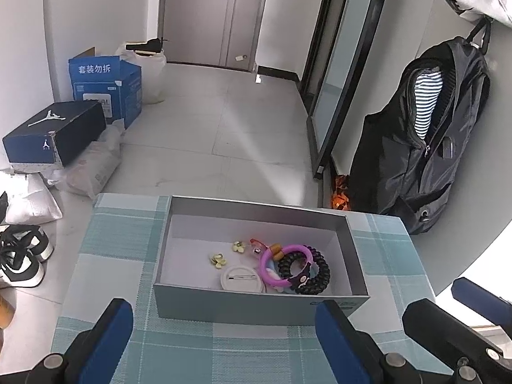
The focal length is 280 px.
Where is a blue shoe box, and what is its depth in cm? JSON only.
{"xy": [56, 133], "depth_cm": 71.2}
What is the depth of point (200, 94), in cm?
161.7
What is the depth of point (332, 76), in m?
1.10
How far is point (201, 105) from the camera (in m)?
1.50
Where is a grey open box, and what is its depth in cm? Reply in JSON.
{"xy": [291, 309], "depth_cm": 22.3}
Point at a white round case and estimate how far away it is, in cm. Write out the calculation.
Position in the image: (242, 279)
Opposite edges: (220, 277), (261, 280)
Apparent size = √((261 − 220)² + (280 − 277)²) = 41 px
True size ≈ 4.2 cm
Distance = focal length × true size / apparent size = 280 × 4.2 / 41 = 28.7 cm
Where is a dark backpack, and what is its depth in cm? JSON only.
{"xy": [422, 142], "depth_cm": 37.3}
